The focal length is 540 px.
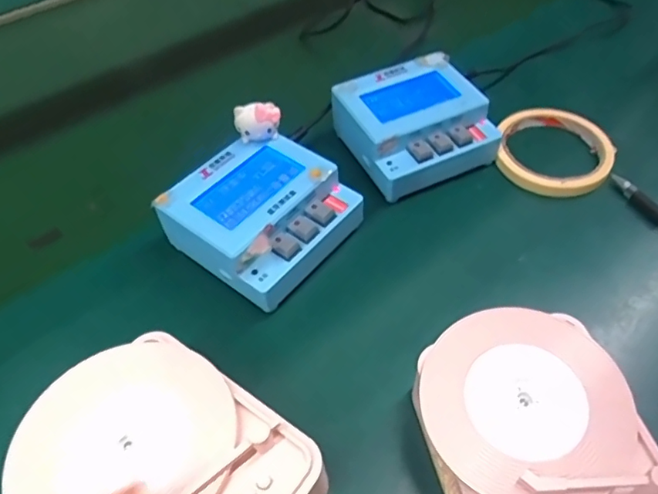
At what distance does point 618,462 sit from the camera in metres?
0.235

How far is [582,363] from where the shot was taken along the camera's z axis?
268mm

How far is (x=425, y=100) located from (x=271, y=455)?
11.00 inches

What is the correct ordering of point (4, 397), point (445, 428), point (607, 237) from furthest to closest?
point (607, 237) > point (4, 397) > point (445, 428)

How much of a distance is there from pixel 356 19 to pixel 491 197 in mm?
316

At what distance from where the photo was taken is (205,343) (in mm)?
344

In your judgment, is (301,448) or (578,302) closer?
(301,448)

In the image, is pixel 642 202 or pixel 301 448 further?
pixel 642 202

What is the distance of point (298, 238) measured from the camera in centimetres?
35.0

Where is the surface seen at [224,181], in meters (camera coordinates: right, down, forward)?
(-0.070, -0.045, 0.369)

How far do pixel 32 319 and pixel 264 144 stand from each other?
19.0cm

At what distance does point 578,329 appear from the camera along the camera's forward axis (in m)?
0.278

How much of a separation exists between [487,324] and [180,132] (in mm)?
462

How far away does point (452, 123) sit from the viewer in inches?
15.81

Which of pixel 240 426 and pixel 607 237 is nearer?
pixel 240 426

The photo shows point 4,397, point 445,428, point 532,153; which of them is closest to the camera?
point 445,428

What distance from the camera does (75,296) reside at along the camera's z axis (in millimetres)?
374

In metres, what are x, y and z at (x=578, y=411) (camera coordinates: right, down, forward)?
(0.121, 0.079, 0.252)

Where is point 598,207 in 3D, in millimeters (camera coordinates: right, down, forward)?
(207, -31, 398)

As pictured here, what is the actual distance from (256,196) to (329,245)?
58mm

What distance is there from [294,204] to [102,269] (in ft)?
0.492

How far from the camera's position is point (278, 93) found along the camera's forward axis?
60.7 cm

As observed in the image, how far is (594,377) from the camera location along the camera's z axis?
0.262m
